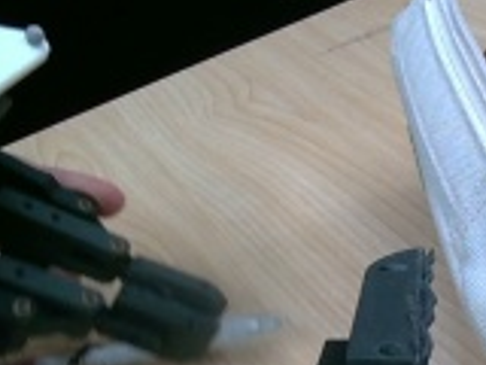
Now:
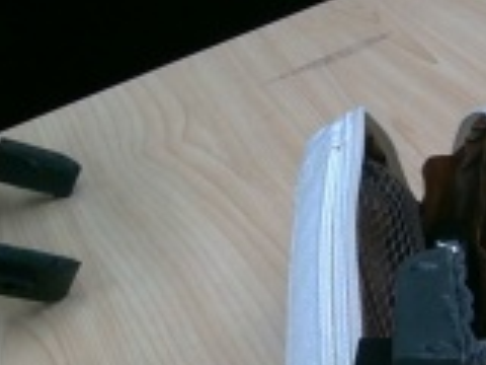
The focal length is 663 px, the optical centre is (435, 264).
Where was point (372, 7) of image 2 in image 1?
out of view
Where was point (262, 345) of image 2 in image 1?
[348, 230]
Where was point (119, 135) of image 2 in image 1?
[191, 104]
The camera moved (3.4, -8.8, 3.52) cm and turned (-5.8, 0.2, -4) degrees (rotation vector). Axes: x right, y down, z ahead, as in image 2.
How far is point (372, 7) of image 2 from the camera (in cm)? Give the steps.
Match in image 1: out of view, so can't triangulate
Estimated depth ~ 47.9 cm
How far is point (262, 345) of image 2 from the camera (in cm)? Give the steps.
Match in image 1: (348, 230)
Lens distortion: small
Corrected for the turn = (348, 230) rotated by (5.8, -0.2, 4) degrees = (350, 156)
Shift in y = 156 - 345 = -189 px
Pixels from centre = 156 - 264 = -108 px
Depth = (focal length * move down - pixels from centre * move ahead) / shift = (663 * (-8.8) - (-108) * 3.52) / (-189) = (-5834.4 - (-380.16)) / (-189) = -5454.24 / (-189) = 28.9 cm
